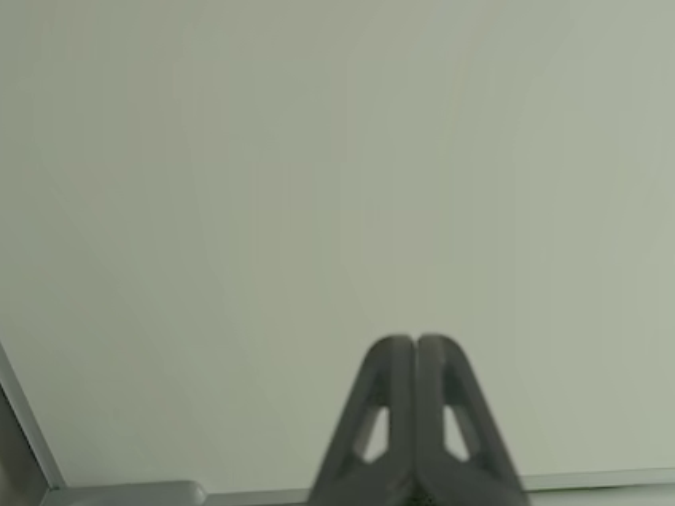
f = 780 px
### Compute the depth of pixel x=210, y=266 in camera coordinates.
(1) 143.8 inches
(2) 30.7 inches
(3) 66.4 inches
2

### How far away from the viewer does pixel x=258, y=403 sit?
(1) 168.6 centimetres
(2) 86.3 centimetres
2

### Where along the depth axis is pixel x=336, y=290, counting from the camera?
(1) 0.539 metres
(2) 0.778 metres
2

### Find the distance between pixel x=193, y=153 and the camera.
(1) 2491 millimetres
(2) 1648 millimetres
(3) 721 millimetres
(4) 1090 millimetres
3

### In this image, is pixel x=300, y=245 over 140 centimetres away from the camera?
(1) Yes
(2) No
2

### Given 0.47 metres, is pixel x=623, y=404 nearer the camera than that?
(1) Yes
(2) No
2

